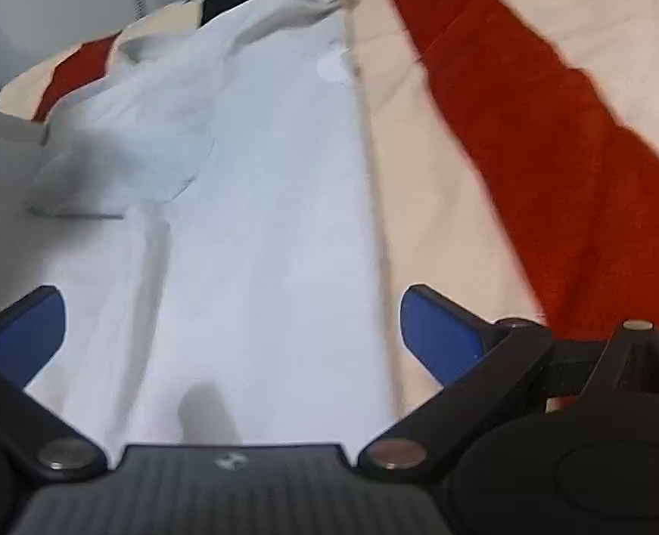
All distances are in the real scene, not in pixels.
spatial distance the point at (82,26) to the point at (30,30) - 20.4 cm
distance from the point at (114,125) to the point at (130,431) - 28.2 cm
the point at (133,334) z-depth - 25.3 cm
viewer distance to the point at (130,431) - 21.8 cm
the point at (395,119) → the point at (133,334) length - 18.1 cm
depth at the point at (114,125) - 41.4 cm
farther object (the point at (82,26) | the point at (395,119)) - the point at (82,26)
